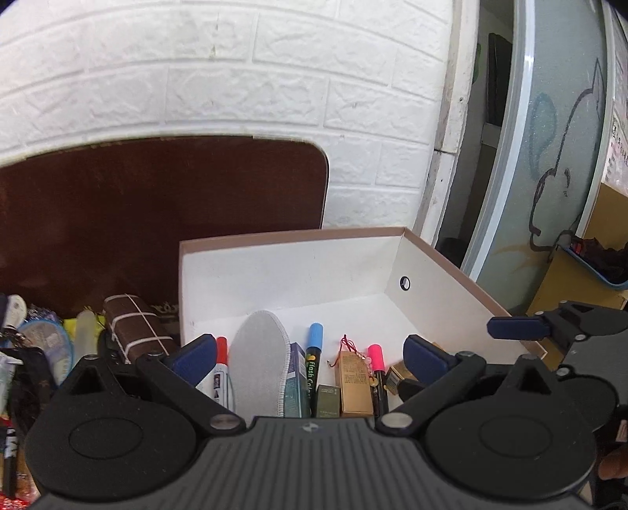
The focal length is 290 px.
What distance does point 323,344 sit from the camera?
0.354m

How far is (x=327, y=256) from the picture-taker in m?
0.373

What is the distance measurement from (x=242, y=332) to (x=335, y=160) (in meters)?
0.253

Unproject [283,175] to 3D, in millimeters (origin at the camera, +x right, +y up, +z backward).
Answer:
(-28, 99, -310)

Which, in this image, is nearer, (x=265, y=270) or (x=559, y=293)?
(x=265, y=270)

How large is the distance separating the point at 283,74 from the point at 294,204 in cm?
16.1

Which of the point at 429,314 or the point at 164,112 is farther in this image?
the point at 429,314

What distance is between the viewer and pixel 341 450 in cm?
5.0

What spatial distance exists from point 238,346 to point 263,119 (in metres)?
0.269

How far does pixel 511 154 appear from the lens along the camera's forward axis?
0.432 m

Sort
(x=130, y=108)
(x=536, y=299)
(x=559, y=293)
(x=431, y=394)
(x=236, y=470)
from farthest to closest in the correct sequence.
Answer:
(x=536, y=299)
(x=559, y=293)
(x=130, y=108)
(x=431, y=394)
(x=236, y=470)

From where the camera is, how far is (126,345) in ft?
0.800

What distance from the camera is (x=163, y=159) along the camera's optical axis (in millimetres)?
257

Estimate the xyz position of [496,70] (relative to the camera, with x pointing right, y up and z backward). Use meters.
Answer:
(1.193, 1.241, -1.254)

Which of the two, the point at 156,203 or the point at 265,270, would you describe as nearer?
the point at 156,203

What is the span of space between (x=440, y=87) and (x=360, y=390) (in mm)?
444

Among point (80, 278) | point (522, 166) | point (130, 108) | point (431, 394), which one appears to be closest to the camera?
point (431, 394)

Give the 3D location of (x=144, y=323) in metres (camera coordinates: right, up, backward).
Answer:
(-0.178, -0.063, -0.275)

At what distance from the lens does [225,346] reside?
319mm

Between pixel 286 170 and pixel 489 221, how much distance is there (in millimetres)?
433

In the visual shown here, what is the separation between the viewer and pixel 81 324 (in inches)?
10.73

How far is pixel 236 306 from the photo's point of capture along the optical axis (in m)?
0.360

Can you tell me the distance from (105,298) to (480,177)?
2113 millimetres
